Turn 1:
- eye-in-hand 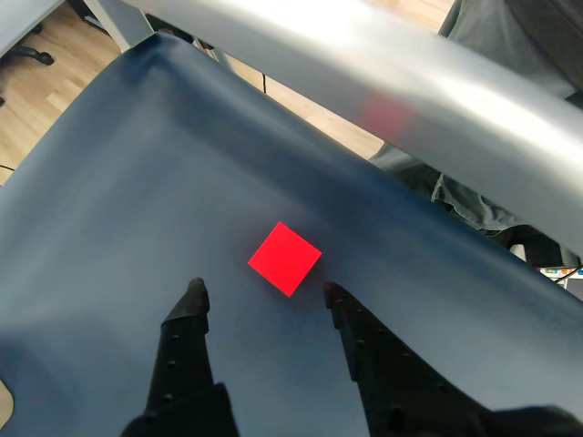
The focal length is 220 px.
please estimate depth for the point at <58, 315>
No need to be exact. 168 millimetres
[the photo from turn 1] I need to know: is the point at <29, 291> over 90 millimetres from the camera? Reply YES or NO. YES
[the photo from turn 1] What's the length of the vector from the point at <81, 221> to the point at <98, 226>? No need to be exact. 16 millimetres
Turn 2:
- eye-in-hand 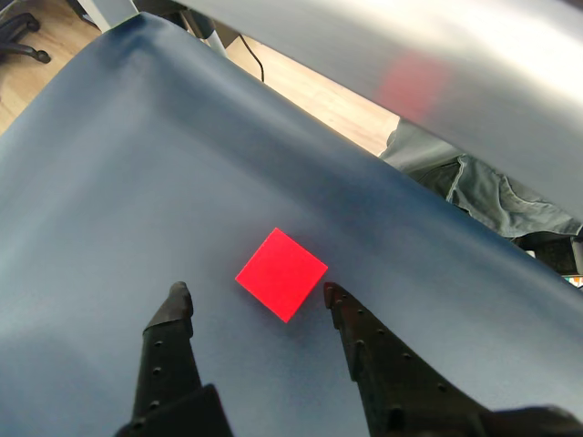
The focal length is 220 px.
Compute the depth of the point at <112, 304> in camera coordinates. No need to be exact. 162 millimetres
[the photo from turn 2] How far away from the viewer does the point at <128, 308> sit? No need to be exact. 161 millimetres
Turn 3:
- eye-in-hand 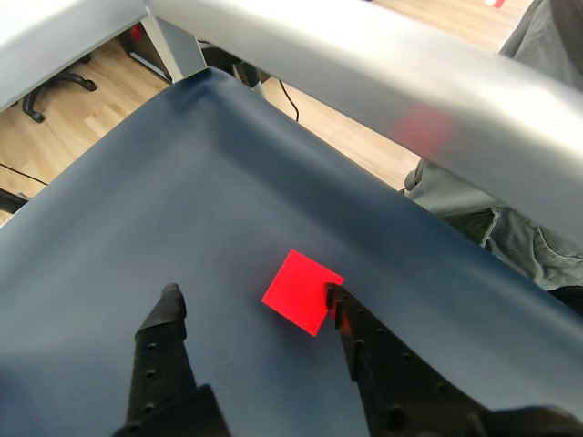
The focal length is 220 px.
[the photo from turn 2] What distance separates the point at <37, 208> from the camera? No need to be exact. 177 millimetres
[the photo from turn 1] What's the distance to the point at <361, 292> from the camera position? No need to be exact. 151 millimetres
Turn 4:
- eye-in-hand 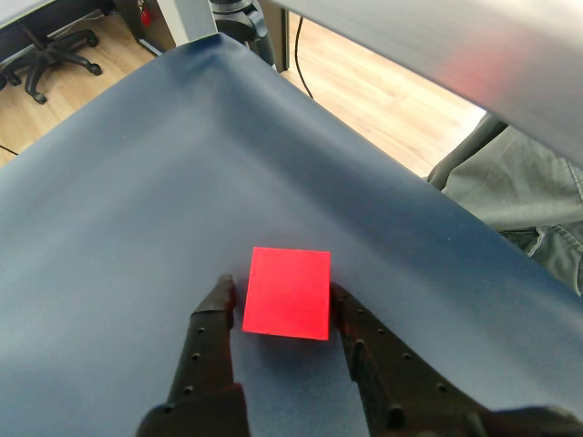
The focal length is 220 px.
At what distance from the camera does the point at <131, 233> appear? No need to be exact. 154 millimetres
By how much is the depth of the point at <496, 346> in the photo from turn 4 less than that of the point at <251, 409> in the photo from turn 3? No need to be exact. 26 millimetres
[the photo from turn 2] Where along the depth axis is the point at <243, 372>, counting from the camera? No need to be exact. 150 millimetres
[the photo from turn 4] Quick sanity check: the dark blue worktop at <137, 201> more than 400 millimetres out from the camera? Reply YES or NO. NO
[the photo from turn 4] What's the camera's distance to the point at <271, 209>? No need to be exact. 157 millimetres
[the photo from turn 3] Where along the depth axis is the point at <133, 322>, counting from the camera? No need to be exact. 172 millimetres
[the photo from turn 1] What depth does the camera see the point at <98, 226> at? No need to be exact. 177 millimetres
